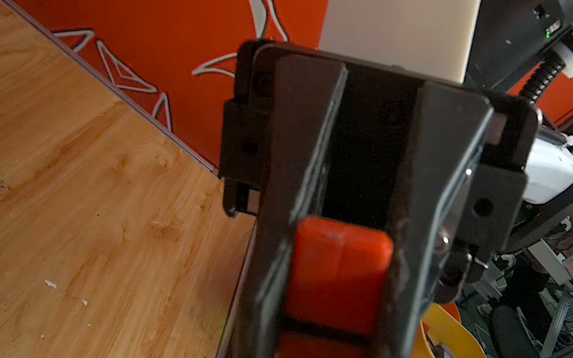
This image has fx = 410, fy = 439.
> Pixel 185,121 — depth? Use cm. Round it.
73 cm
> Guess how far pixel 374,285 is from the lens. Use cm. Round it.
9 cm
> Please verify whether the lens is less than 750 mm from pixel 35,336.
yes
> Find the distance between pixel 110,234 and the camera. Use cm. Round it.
47 cm
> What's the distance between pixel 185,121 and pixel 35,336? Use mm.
426 mm
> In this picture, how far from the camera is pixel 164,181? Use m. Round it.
0.58 m
